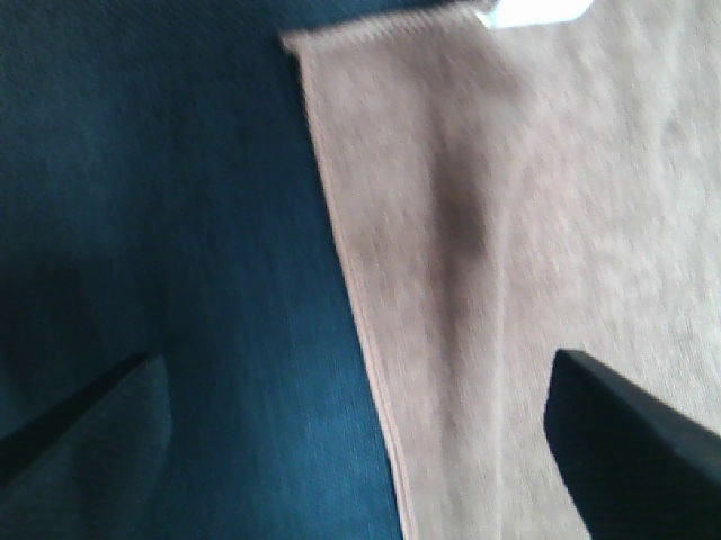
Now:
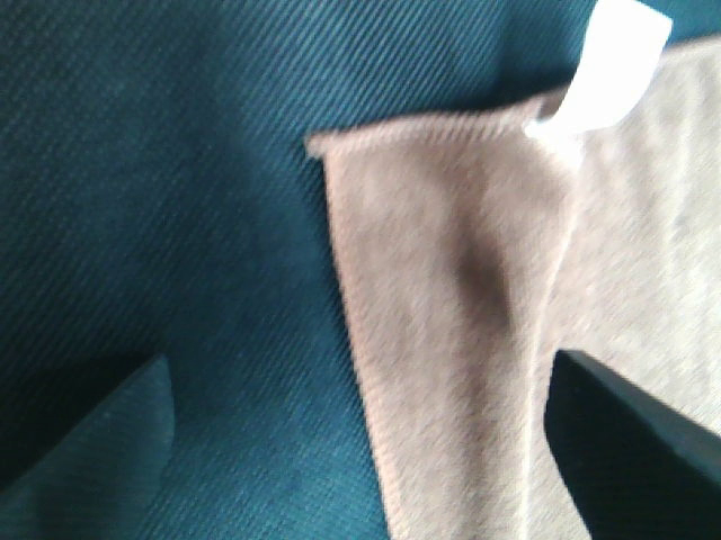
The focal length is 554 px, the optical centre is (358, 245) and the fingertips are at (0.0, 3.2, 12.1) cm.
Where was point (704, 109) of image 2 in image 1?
[697, 11]
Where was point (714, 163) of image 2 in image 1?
[712, 67]
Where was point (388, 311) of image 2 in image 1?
[369, 208]
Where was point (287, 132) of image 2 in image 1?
[266, 27]
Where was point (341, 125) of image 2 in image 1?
[315, 22]
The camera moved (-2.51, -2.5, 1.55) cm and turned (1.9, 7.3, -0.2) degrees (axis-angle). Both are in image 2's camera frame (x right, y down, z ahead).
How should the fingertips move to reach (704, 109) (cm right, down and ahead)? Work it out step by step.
Same point in image 1: (697, 11)
Lens distortion: small
With the camera's turn undone = (697, 11) rotated by (-1.9, -7.3, 0.2) degrees = (604, 48)
Shift in x = 604 − 704 = -100 px
Pixels from centre = 604 − 358 = 246 px
Depth = (focal length × move right − pixels from centre × move ahead) / shift = (554 × (-2.51) − 246 × 1.55) / (-100) = (-1390.54 − 381.3) / (-100) = -1771.84 / (-100) = 17.7 cm
Right of the camera ≈ 10.9 cm
Down from the camera ≈ -4.3 cm
Offset = (right, down, depth) − fingertips = (10.9, -4.3, 17.7) − (0.0, 3.2, 12.1) = (10.9, -7.5, 5.6) cm
If I closed now, would that point be between the fingertips? no
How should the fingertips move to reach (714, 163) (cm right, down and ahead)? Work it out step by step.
Same point in image 1: (712, 67)
Lens distortion: small
With the camera's turn undone = (712, 67) rotated by (-1.9, -7.3, 0.2) degrees = (617, 99)
Shift in x = 617 − 714 = -97 px
Pixels from centre = 617 − 358 = 259 px
Depth = (focal length × move right − pixels from centre × move ahead) / shift = (554 × (-2.51) − 259 × 1.55) / (-97) = (-1390.54 − 401.45) / (-97) = -1791.99 / (-97) = 18.5 cm
Right of the camera ≈ 11.7 cm
Down from the camera ≈ -2.7 cm
Offset = (right, down, depth) − fingertips = (11.7, -2.7, 18.5) − (0.0, 3.2, 12.1) = (11.7, -5.9, 6.4) cm
If I closed now, would that point be between the fingertips? no
